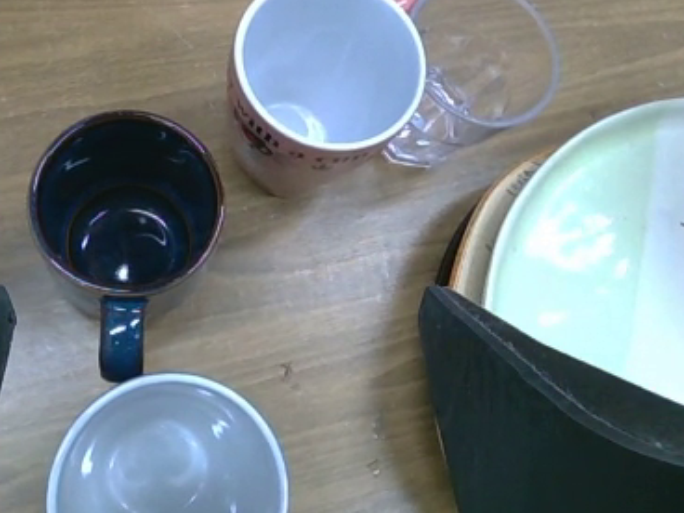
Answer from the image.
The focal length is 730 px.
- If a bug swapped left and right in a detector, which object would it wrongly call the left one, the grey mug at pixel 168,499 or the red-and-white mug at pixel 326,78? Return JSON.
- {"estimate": "the red-and-white mug"}
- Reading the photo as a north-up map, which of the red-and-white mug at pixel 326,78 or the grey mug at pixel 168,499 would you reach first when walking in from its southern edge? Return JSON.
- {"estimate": "the grey mug"}
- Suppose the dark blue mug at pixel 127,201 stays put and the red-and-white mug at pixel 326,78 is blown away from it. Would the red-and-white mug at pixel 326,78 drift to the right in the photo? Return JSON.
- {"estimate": "yes"}
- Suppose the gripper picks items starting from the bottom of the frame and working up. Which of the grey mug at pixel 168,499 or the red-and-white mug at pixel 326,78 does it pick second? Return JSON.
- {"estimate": "the red-and-white mug"}
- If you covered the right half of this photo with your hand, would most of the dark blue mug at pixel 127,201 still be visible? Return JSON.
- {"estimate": "yes"}
